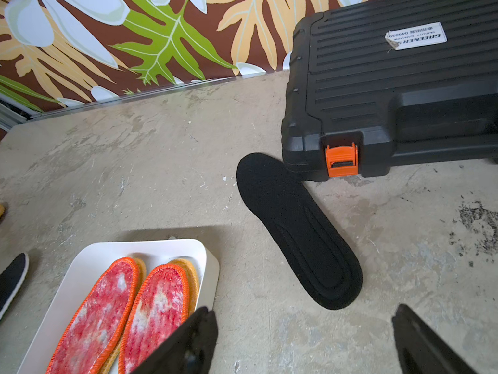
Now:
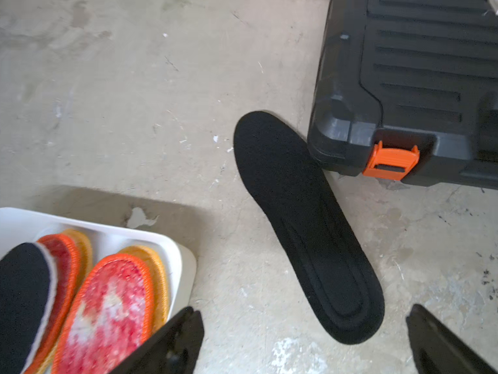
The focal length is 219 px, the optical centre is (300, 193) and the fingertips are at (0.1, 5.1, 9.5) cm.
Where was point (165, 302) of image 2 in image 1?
[196, 297]
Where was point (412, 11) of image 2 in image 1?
[339, 63]
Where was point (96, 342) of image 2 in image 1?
[150, 330]
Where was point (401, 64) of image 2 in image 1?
[333, 95]
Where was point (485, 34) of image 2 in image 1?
[390, 63]
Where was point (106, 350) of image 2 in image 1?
[156, 335]
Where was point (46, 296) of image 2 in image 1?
[117, 300]
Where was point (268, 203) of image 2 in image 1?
[263, 214]
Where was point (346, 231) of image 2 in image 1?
[325, 223]
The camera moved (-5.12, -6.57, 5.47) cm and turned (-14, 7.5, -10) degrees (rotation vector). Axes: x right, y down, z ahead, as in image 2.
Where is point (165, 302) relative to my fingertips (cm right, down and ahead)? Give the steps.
Match in image 1: (196, 297)
Lens distortion: small
Corrected for the turn = (196, 297) rotated by (14, -7.5, 10) degrees = (155, 221)
Disparity in y = 221 - 302 = -81 px
Pixels from centre = 221 - 193 = 28 px
Depth = (focal length · move down - pixels from centre · move ahead) / disparity = (219 · (-6.57) - 28 · 5.47) / (-81) = (-1438.83 - 153.16) / (-81) = -1591.99 / (-81) = 19.7 cm
Right of the camera ≈ -12.2 cm
Down from the camera ≈ 9.1 cm
Offset = (right, down, depth) - fingertips = (-12.2, 9.1, 19.7) - (0.1, 5.1, 9.5) = (-12.3, 4.0, 10.2) cm
Between the fingers? no
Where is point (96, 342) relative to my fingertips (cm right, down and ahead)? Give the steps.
Match in image 1: (150, 330)
Lens distortion: small
Corrected for the turn = (150, 330) rotated by (14, -7.5, 10) degrees = (105, 245)
Disparity in y = 245 - 342 = -97 px
Pixels from centre = 245 - 193 = 52 px
Depth = (focal length · move down - pixels from centre · move ahead) / disparity = (219 · (-6.57) - 52 · 5.47) / (-97) = (-1438.83 - 284.44) / (-97) = -1723.27 / (-97) = 17.8 cm
Right of the camera ≈ -16.6 cm
Down from the camera ≈ 11.4 cm
Offset = (right, down, depth) - fingertips = (-16.6, 11.4, 17.8) - (0.1, 5.1, 9.5) = (-16.7, 6.3, 8.3) cm
Between the fingers? no
